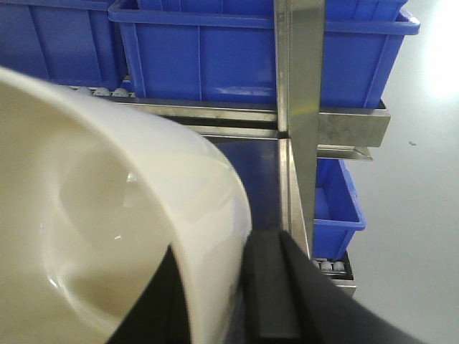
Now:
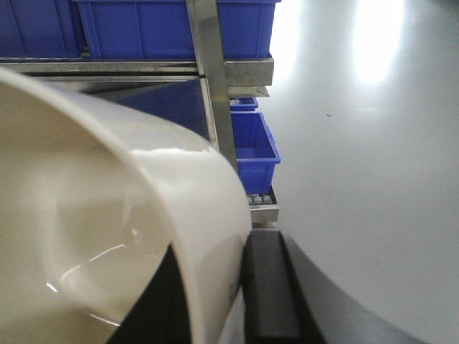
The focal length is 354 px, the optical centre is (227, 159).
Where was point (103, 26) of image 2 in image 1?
[152, 55]
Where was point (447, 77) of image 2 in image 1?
out of view
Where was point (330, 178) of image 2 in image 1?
[416, 235]
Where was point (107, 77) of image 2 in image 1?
hidden
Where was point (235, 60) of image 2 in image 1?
[333, 111]
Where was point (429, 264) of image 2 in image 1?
out of view
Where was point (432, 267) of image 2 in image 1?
out of view
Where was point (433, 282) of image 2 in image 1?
out of view
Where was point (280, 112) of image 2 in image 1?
hidden
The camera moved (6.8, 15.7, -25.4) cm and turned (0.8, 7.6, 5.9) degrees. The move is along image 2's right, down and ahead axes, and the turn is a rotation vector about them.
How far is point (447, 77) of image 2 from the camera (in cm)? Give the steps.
Same point in image 1: out of view, so can't triangulate
Estimated depth ≈ 258.1 cm
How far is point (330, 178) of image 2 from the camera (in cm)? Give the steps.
Same point in image 1: (416, 235)
Lens distortion: small
Without the rotation = (416, 235) rotated by (-0.8, -7.6, -5.9) degrees = (366, 219)
Disparity in y = 219 - 178 = 41 px
Pixels from centre = 219 - 159 = 60 px
Depth = (focal length · move down - pixels from centre · move ahead) / disparity = (354 · 15.7 - 60 · (-25.4)) / 41 = (5557.8 - (-1524)) / 41 = 7081.8 / 41 = 172.7 cm
